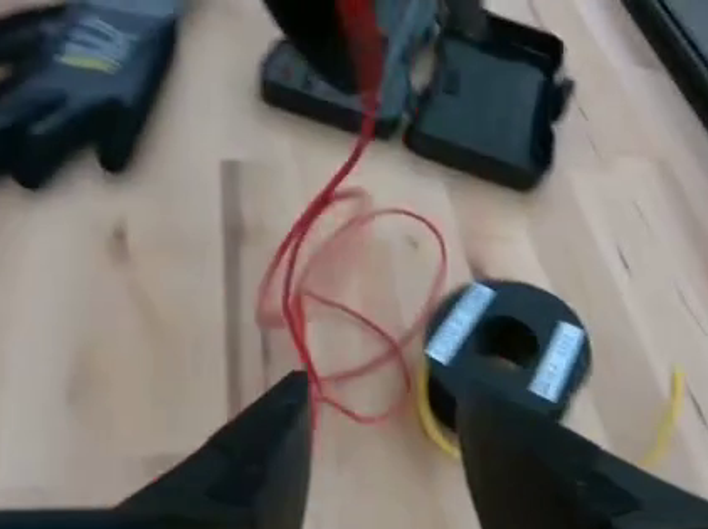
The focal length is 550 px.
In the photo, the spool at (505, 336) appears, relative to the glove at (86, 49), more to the right.
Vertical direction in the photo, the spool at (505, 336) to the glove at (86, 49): up.
